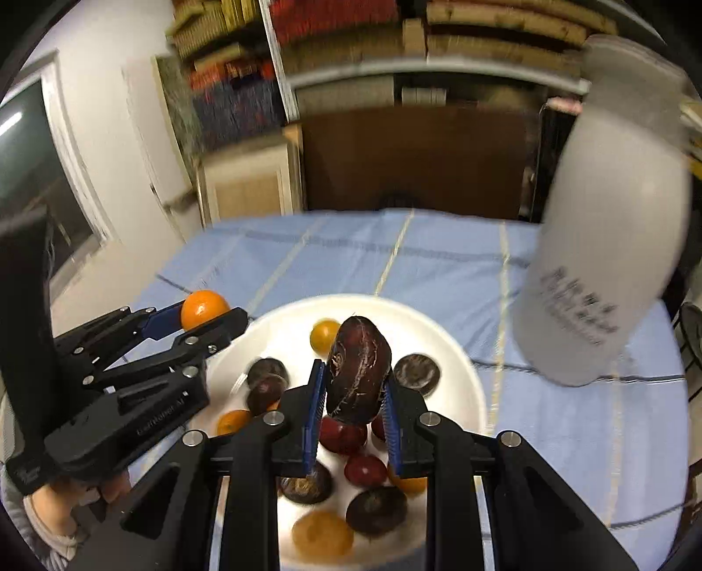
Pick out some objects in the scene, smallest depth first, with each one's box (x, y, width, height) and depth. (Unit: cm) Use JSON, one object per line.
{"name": "red grape", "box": [344, 454, 43, 34], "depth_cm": 16.5}
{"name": "red grape", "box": [319, 416, 49, 39], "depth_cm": 18.0}
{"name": "red grape", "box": [371, 415, 14, 27], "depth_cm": 18.6}
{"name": "white plate", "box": [191, 295, 296, 276], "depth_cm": 28.4}
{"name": "brown wooden board", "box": [301, 106, 225, 113], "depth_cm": 78.4}

